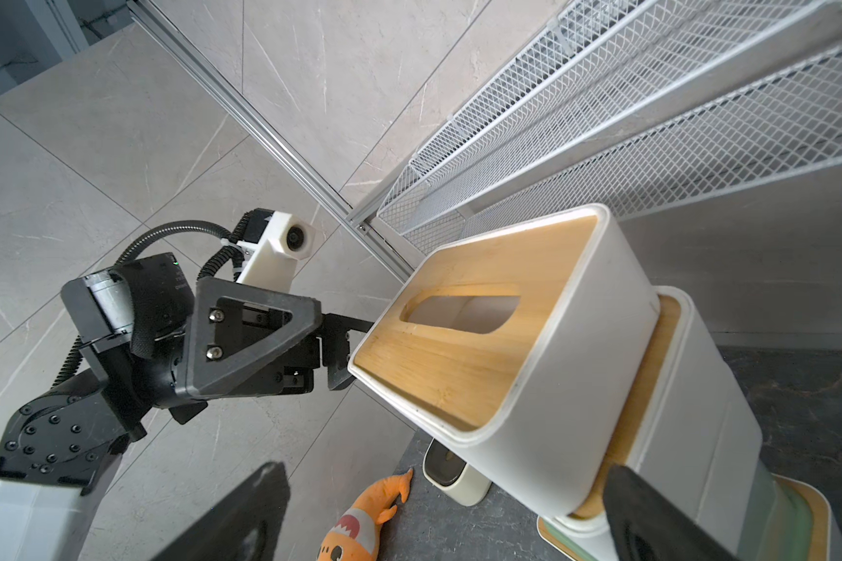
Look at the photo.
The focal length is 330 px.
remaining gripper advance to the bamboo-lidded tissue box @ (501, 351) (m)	0.051
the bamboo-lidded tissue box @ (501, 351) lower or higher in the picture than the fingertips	higher
